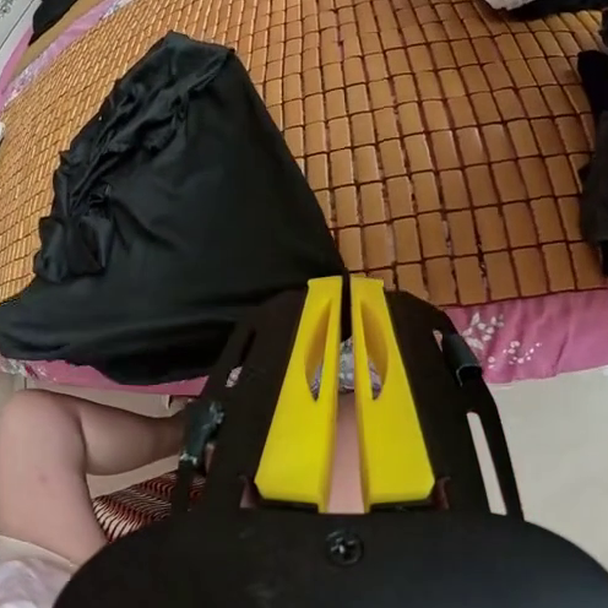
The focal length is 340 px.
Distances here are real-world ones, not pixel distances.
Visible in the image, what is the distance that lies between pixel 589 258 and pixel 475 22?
0.29 m

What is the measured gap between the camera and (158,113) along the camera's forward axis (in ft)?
1.32

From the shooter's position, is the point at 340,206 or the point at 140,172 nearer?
the point at 340,206

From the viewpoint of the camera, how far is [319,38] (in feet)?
1.17

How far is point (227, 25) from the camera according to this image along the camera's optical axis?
0.43 m

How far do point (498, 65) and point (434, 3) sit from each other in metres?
0.14

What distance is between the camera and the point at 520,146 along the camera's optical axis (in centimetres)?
24.8

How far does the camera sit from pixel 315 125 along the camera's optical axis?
1.079 ft

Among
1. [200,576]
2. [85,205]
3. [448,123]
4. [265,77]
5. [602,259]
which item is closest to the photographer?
[200,576]

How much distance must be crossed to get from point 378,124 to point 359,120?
20mm

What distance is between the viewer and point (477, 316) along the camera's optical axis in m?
0.25

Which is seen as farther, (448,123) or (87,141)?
(87,141)

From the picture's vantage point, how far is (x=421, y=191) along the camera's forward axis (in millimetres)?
279

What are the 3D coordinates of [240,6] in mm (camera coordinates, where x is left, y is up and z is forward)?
(118, 472, 426)

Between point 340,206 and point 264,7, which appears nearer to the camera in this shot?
point 340,206

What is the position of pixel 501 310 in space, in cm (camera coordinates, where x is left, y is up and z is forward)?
(-15.5, -0.7, 24.3)

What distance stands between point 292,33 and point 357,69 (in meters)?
0.14

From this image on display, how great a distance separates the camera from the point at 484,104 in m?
0.26

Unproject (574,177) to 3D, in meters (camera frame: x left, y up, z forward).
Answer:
(-0.232, 0.108, 0.226)

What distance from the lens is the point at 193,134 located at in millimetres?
385

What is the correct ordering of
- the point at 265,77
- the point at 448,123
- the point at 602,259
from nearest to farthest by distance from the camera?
the point at 602,259 → the point at 448,123 → the point at 265,77

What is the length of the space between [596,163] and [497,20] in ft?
0.75

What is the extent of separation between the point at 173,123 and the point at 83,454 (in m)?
0.52
